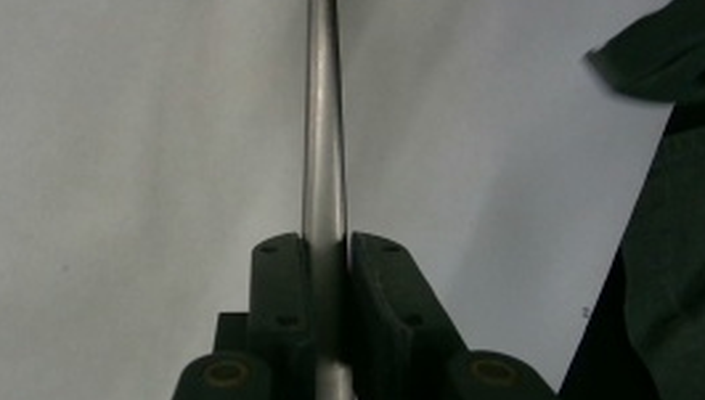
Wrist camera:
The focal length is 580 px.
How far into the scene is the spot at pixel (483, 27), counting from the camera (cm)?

about 17.9 cm

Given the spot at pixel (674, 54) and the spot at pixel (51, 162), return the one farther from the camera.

the spot at pixel (51, 162)

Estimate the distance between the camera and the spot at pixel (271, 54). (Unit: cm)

about 16.1 cm

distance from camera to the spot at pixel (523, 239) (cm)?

about 17.7 cm

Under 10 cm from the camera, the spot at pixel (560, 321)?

nope

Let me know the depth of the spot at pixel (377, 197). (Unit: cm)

about 16.6 cm

